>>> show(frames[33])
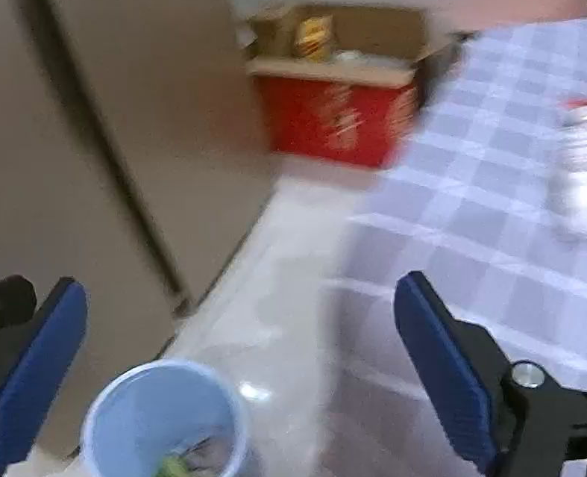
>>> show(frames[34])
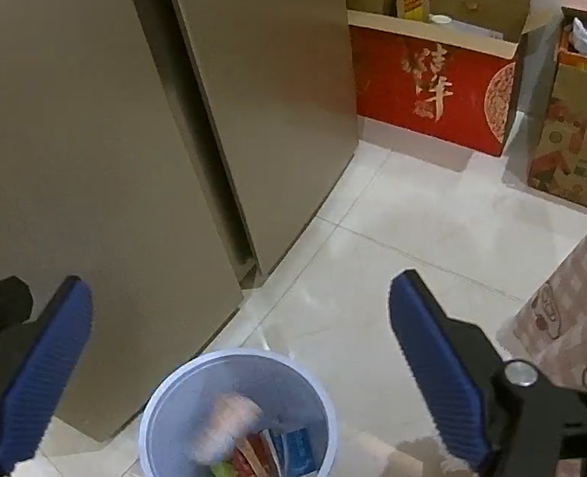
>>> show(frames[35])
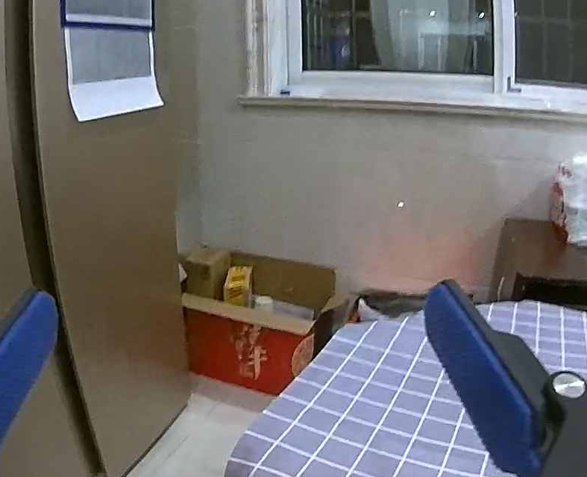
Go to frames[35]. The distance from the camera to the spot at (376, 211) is 139.8 centimeters.
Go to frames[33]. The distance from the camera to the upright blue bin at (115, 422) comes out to 66.7 centimeters.
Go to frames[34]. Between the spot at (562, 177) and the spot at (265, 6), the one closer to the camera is the spot at (265, 6).
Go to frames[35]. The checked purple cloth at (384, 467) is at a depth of 38.1 centimeters.
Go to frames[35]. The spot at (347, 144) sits 135.7 centimeters from the camera.
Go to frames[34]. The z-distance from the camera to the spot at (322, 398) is 54.5 centimeters.
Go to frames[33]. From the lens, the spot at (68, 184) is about 63.7 centimeters away.
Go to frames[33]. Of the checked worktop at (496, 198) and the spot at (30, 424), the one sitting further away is the checked worktop at (496, 198).
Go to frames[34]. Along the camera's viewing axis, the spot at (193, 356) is 87.3 centimeters out.
